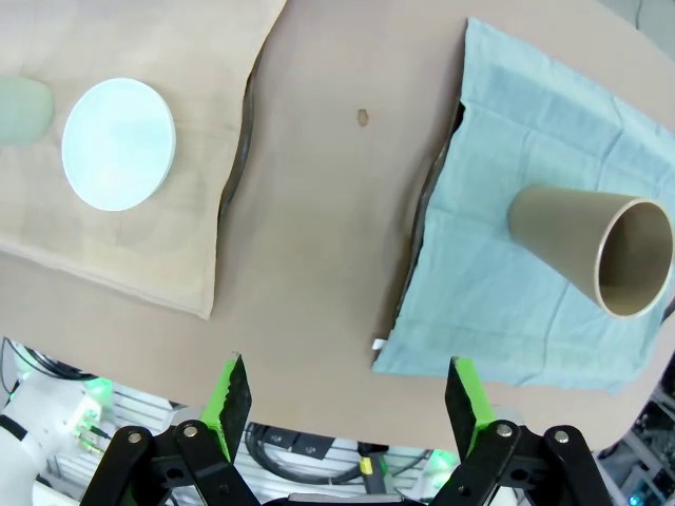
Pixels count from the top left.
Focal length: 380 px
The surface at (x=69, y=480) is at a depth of 65.2 centimeters.
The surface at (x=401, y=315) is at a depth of 36.1 centimeters.
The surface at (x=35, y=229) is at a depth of 32.9 centimeters.
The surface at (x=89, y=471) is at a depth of 61.9 centimeters.
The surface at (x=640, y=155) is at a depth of 32.7 centimeters.
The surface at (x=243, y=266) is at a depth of 36.9 centimeters.
